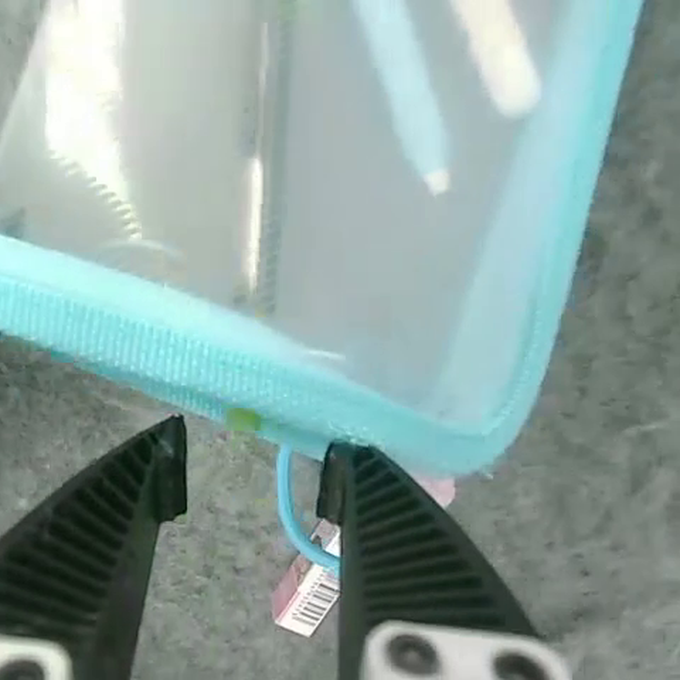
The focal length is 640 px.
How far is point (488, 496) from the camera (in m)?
0.244
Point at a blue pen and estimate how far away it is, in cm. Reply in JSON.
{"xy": [397, 57], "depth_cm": 18.2}
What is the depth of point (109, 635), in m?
0.086
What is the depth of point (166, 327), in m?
0.134
